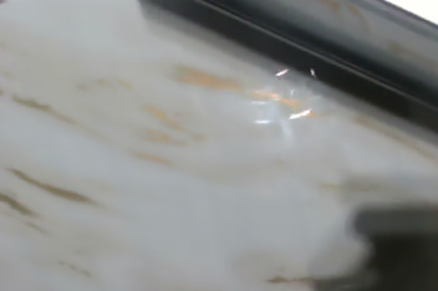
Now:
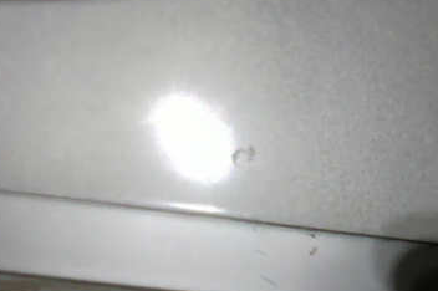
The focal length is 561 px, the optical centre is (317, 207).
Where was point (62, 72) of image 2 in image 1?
out of view
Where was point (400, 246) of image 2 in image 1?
out of view
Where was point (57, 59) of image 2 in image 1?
out of view
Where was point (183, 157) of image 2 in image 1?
out of view
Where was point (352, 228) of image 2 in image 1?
out of view
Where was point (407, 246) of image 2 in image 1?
out of view
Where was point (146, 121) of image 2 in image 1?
out of view
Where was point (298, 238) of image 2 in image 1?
out of view
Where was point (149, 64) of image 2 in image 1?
out of view
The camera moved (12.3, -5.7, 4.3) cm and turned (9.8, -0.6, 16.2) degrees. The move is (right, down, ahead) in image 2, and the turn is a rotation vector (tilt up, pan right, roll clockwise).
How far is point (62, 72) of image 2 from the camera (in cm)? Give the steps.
Match in image 1: out of view, so can't triangulate
Depth by eye ≈ 16.2 cm
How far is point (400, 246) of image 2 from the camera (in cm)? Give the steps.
Match in image 1: out of view, so can't triangulate
Depth by eye ≈ 16.6 cm
